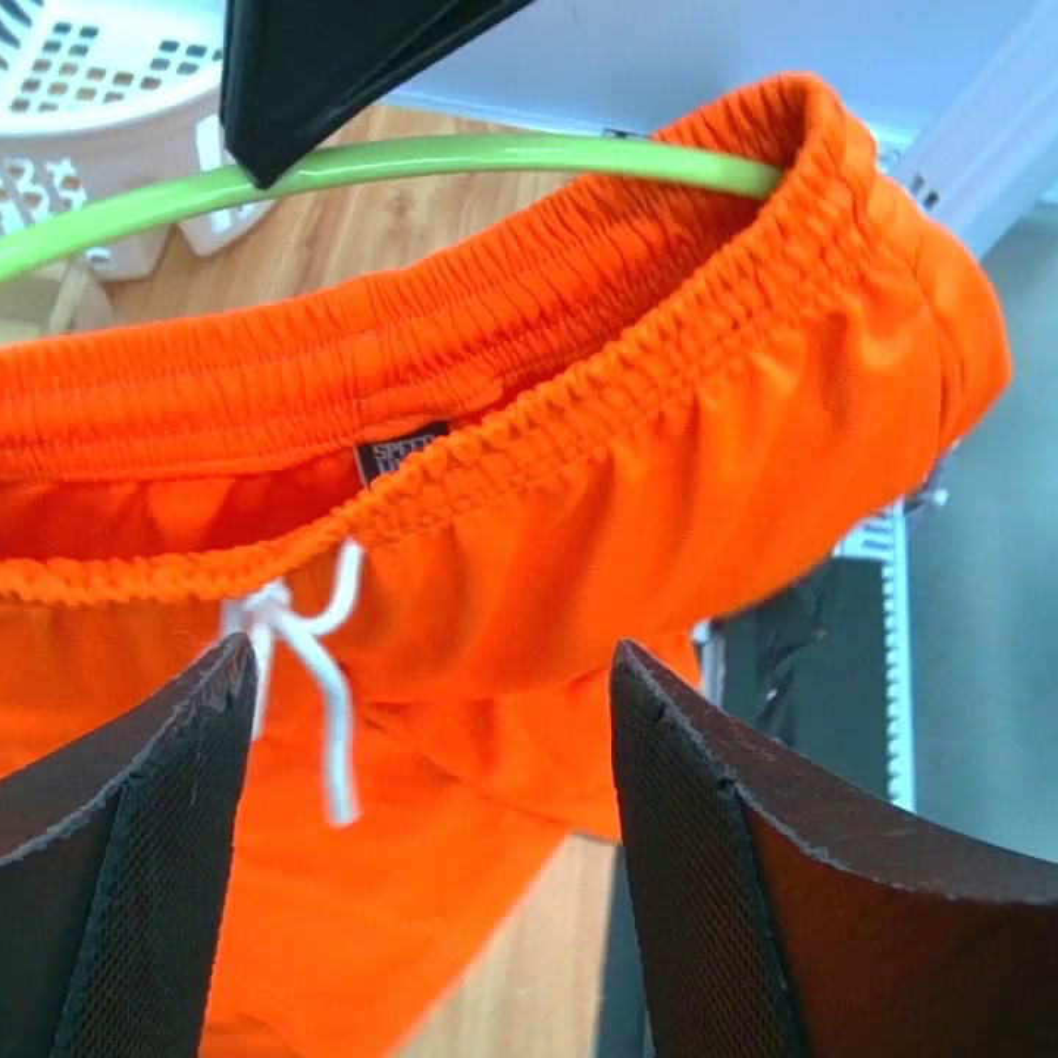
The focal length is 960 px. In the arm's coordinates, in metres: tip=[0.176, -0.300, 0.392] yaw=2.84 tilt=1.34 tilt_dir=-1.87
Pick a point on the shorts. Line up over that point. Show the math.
Shorts: at (587, 443)
Where the gripper would land: (425, 902)
Gap right in the image ≈ 0.038 m
Gap up in the image ≈ 0.082 m
Image right, in the arm's axes = (cos(yaw), sin(yaw)) = (cos(2.84), sin(2.84)) = (-0.955, 0.297)
Image up, in the arm's axes = (-sin(yaw), cos(yaw)) = (-0.297, -0.955)
Move = gap right × image right + gap up × image up = 0.038 × (-0.955, 0.297) + 0.082 × (-0.297, -0.955) = (-0.061, -0.067) m
New position = tip + move = (0.176, -0.300) + (-0.061, -0.067) = (0.115, -0.367) m
Length of the move = √((-0.061)² + (-0.067)²) = 0.091 m
Lined up before the move (within 0.02 m)? 0.091 ≥ 0.02, so no
